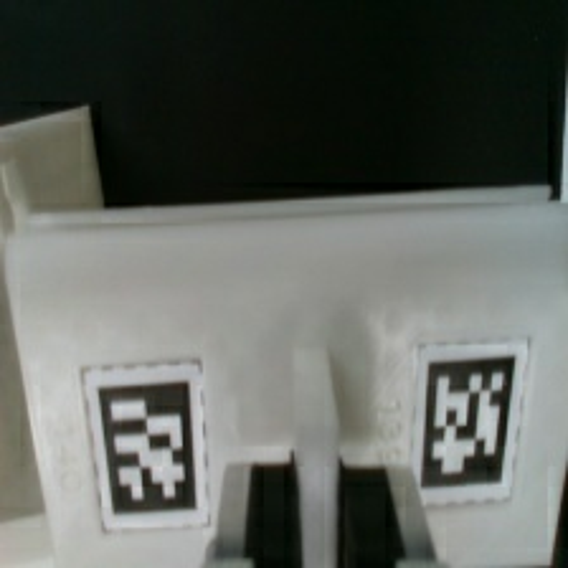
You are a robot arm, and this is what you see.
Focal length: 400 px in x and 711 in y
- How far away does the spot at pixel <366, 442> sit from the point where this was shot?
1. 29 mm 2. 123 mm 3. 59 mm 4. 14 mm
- 2
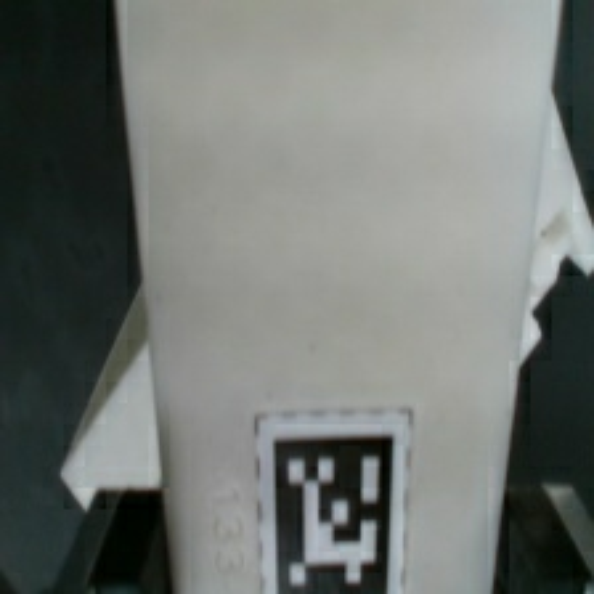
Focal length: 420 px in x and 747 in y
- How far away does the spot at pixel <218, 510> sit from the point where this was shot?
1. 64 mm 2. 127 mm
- 1
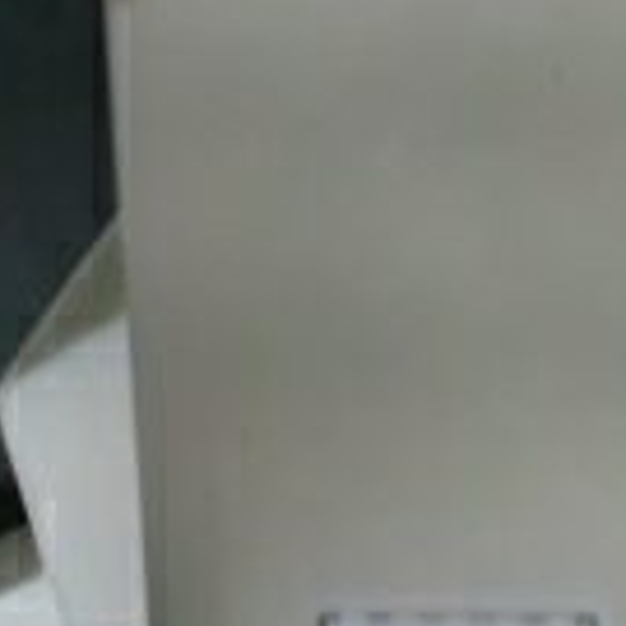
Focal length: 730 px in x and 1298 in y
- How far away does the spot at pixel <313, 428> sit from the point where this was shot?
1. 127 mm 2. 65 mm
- 2
